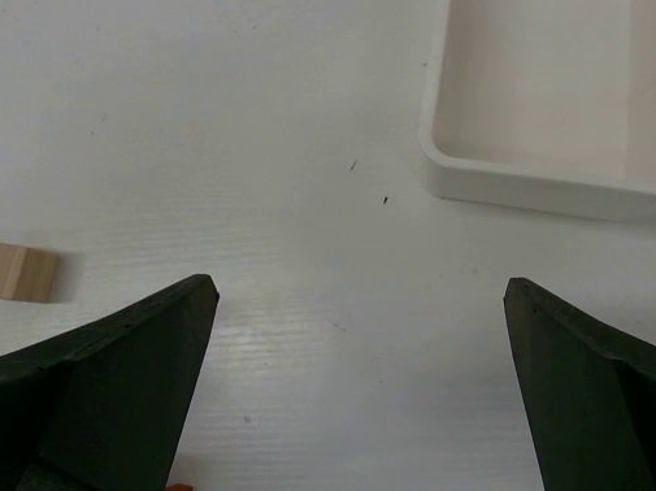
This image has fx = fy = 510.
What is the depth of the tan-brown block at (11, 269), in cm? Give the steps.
Real span ≈ 2.8 cm
Edge pixels: (7, 298), (15, 246)
Span in the image = sqrt((15 - 7)^2 + (298 - 246)^2) = 53 px
Depth = focal length * real span / span in the image = 510 * 2.8 / 53 = 26.9 cm
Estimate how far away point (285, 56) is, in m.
0.33
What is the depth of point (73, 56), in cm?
33.5
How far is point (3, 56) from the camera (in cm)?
33.5
